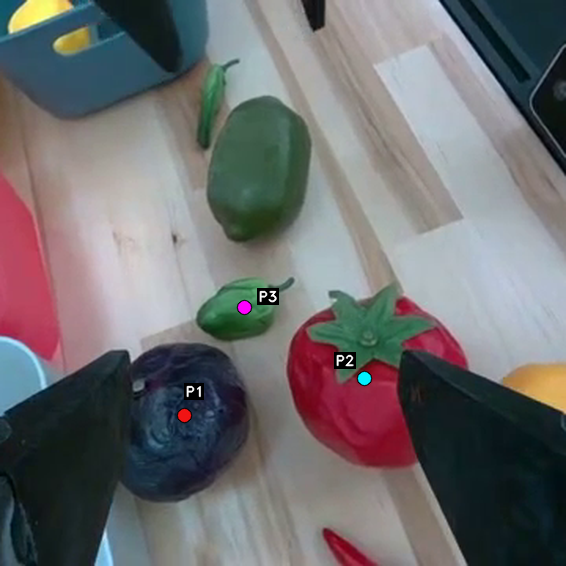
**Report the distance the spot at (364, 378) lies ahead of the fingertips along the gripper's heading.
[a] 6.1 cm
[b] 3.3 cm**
[a] 6.1 cm

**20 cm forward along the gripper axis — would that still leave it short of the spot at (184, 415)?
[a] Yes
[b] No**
[b] No

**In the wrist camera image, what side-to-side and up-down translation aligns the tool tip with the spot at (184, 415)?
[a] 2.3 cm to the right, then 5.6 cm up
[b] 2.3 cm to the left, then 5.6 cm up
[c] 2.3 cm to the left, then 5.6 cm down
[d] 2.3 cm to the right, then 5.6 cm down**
[c] 2.3 cm to the left, then 5.6 cm down

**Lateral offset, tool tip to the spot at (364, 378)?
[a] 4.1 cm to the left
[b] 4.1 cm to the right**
[b] 4.1 cm to the right

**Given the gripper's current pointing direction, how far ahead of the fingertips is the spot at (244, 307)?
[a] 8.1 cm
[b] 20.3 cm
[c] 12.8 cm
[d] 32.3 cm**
[c] 12.8 cm

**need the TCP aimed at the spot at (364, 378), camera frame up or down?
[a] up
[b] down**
[b] down

